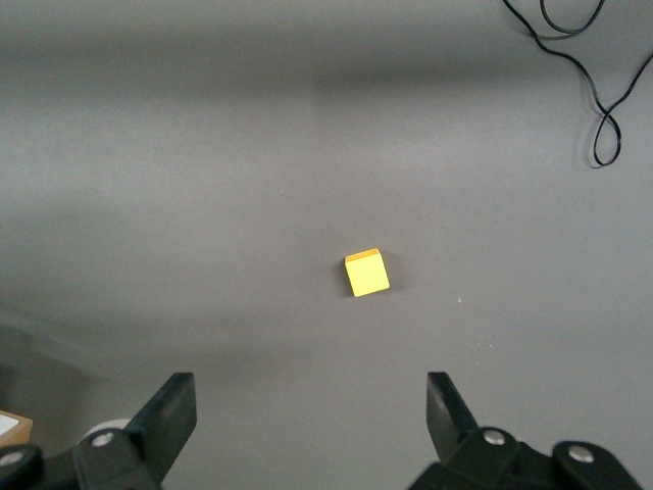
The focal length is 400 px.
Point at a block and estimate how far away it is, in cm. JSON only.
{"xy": [366, 274], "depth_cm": 54.2}
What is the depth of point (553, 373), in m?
0.61
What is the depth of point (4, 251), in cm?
60.1
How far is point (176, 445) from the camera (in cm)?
13.3
